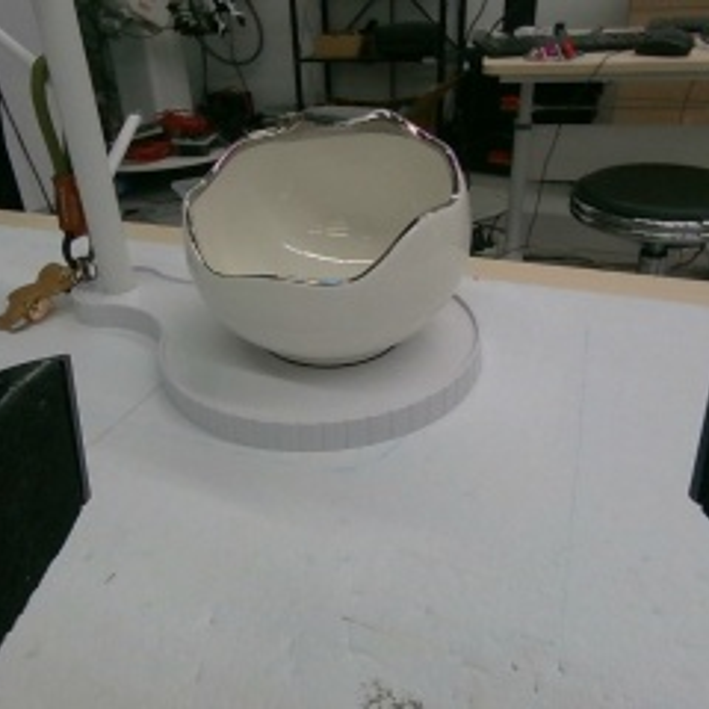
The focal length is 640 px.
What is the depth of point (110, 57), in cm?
271.0
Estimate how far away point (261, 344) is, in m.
0.293
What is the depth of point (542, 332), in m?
0.349
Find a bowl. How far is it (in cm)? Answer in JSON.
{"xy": [326, 211], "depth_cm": 33.4}
